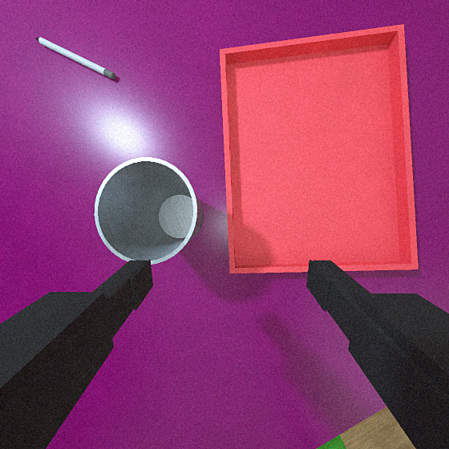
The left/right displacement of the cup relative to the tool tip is 91 mm to the left.
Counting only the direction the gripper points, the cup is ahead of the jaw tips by 98 mm.
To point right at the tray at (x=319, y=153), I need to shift 103 mm to the right and 85 mm up.
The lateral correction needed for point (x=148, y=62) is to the left.
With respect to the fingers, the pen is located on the left.
